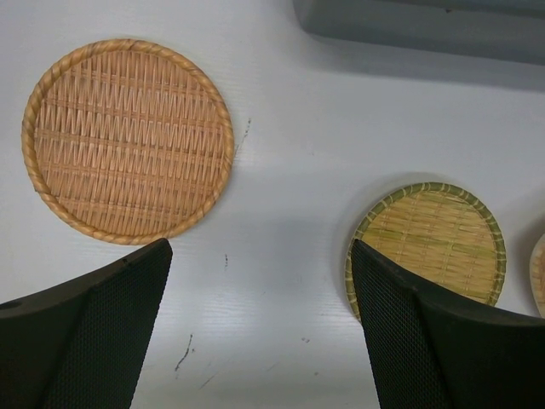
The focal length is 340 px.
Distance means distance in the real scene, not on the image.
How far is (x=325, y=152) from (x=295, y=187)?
0.05m

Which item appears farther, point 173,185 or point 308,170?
point 308,170

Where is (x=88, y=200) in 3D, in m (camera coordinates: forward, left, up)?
(0.296, 0.164, 0.006)

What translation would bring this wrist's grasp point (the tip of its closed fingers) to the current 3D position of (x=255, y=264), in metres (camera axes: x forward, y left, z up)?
(0.186, 0.011, -0.040)

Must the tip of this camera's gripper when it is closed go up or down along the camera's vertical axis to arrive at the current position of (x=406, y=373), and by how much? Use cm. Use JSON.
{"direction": "down", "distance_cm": 2.7}

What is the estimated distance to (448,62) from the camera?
1.130ft

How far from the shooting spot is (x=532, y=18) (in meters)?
0.20

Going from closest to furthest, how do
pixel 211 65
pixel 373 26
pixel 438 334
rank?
pixel 438 334
pixel 373 26
pixel 211 65

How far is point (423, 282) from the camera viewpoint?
0.318ft

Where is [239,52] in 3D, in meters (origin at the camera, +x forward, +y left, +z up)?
(0.316, 0.031, 0.147)

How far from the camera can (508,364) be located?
53mm

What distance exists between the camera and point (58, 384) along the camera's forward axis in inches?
2.90

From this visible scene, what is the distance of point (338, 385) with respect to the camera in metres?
0.36

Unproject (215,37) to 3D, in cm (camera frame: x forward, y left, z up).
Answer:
(31.2, 5.3, 15.9)

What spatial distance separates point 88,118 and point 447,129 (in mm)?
352

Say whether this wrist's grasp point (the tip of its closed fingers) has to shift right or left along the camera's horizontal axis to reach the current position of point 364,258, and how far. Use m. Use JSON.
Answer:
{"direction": "right", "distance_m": 0.041}

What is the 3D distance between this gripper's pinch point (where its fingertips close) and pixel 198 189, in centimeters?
17.3

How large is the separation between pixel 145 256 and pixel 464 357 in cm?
10.1

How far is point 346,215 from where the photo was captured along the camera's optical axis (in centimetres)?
34.4

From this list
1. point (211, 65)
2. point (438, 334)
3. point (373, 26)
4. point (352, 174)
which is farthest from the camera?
point (352, 174)

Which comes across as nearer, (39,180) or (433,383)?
(433,383)

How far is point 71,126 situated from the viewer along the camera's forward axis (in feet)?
0.95

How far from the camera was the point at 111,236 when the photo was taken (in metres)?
0.30

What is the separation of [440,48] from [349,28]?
0.350 ft

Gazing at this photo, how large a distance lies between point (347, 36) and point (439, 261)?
246 mm

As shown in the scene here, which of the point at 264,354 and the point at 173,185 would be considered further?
the point at 264,354

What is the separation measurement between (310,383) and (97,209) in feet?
0.91
